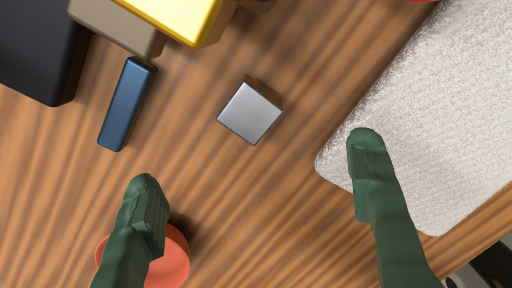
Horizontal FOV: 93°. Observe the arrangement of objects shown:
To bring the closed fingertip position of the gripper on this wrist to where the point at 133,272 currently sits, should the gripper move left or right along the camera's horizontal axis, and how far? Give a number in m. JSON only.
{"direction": "left", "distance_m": 0.042}

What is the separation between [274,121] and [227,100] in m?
0.049

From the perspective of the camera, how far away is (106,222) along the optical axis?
33.1 cm

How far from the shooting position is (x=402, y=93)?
0.222 metres

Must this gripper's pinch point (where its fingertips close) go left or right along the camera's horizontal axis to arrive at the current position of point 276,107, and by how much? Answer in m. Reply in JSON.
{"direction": "right", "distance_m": 0.021}

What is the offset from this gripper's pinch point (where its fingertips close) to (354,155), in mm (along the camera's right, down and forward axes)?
(45, -11, -28)

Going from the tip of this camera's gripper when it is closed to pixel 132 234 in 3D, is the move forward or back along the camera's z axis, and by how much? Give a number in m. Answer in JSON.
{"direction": "back", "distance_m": 0.037}

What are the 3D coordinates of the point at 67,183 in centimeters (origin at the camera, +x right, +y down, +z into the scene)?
(-23.5, 4.9, 30.4)

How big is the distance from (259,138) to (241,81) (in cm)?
5.6

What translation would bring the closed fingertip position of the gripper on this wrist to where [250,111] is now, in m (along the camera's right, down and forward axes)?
(-0.003, -0.046, 0.090)

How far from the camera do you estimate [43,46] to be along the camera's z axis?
0.673ft

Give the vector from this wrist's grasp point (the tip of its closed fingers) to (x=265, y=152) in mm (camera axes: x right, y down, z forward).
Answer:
(13, -6, 151)

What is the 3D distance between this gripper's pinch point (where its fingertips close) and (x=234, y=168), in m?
0.163

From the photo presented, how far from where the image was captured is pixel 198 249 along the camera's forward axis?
354 millimetres

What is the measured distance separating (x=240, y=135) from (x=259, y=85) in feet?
0.173

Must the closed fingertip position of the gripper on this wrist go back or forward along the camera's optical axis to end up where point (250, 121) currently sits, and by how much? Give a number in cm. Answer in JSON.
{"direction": "forward", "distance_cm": 9.4}

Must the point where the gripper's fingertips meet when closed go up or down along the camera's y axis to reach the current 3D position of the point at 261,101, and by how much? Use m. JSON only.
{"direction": "up", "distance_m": 0.055}

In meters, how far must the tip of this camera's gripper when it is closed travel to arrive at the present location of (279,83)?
0.143

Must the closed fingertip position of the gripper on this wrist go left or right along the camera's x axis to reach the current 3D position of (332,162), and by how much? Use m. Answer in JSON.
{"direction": "right", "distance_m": 0.082}

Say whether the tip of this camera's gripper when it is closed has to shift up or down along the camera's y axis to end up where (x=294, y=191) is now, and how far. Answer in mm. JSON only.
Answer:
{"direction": "down", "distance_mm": 44}
